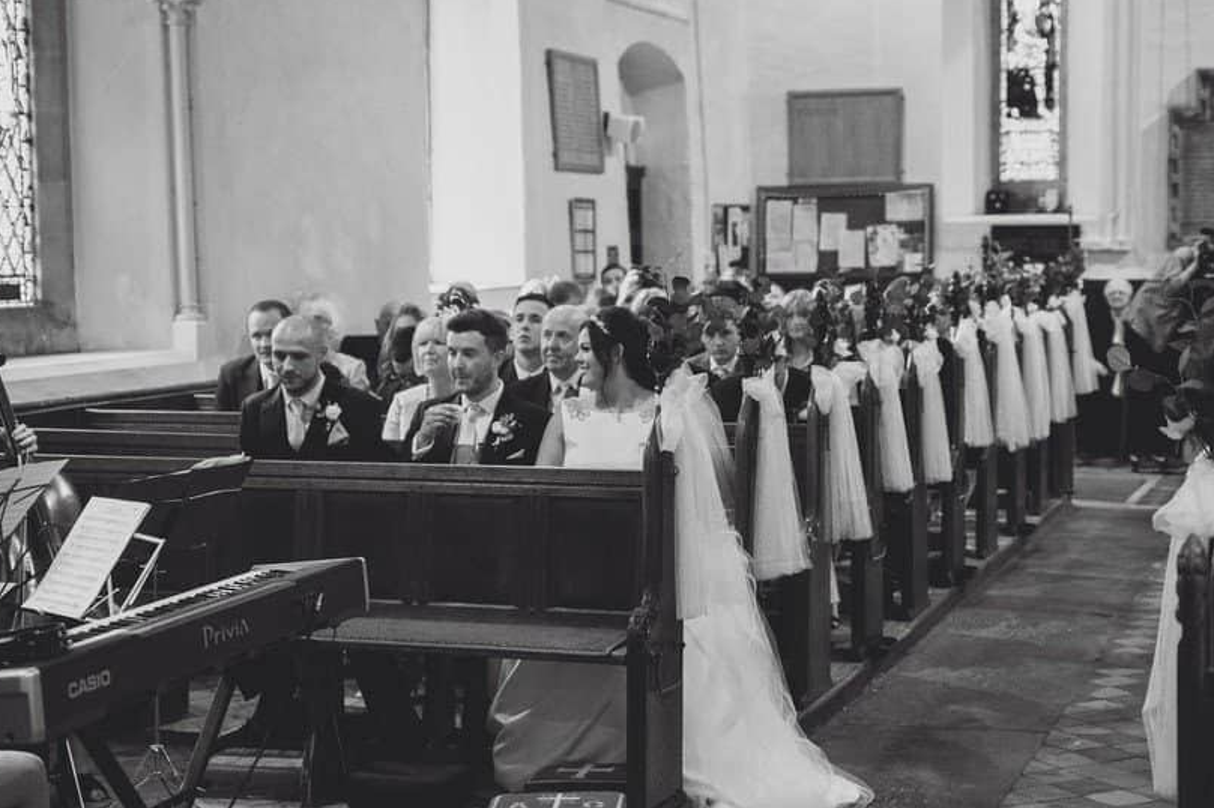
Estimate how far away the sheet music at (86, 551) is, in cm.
324.0
